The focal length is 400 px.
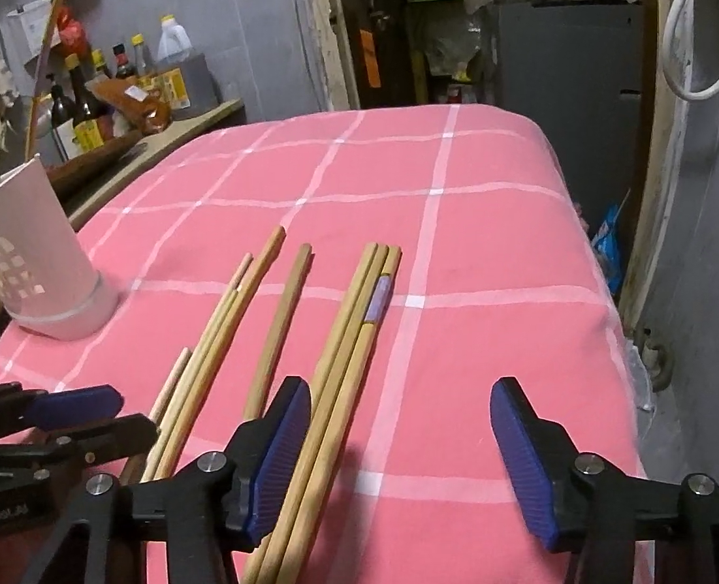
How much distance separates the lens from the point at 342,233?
271mm

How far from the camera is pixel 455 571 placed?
10.3 cm

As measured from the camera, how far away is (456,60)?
170.9 centimetres

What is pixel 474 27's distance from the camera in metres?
1.556

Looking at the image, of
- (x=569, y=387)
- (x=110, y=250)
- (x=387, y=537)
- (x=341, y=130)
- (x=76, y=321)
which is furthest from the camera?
(x=341, y=130)

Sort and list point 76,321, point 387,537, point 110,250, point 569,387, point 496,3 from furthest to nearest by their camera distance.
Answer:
point 496,3 > point 110,250 > point 76,321 > point 569,387 > point 387,537

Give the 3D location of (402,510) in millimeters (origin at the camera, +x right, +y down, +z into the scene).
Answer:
(14, 77, 126)

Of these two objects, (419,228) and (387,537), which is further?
(419,228)

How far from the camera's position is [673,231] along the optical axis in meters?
0.735

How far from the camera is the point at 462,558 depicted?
106 mm

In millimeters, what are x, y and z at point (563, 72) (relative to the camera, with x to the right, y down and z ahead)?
(557, -615, 895)

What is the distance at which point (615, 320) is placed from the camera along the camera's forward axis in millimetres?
174

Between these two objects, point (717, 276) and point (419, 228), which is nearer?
point (419, 228)

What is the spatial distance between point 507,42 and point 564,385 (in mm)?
1072

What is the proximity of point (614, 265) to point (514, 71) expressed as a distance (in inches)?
25.01

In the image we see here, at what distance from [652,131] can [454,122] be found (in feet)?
2.140

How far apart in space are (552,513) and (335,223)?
0.243m

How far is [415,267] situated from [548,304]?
3.11 inches

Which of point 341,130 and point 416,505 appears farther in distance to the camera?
point 341,130

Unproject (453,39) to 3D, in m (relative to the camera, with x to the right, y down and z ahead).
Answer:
(0.436, -1.237, 1.648)

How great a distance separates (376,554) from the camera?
114 mm

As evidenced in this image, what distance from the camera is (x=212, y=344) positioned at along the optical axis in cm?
21.1

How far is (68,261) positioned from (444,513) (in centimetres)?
28.1
